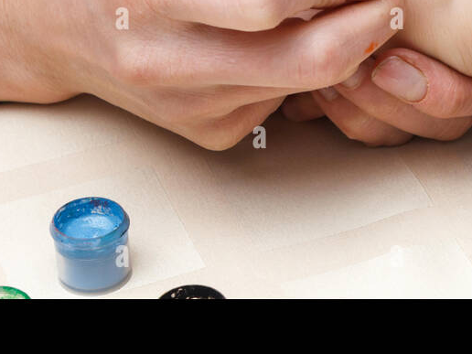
The camera depth at the paint jar seen at <91, 244> is 52 centimeters.
The spot at <114, 174> lies at roughly 58 centimeters from the camera.
The spot at <246, 12> lies at roughly 52 centimeters from the camera.
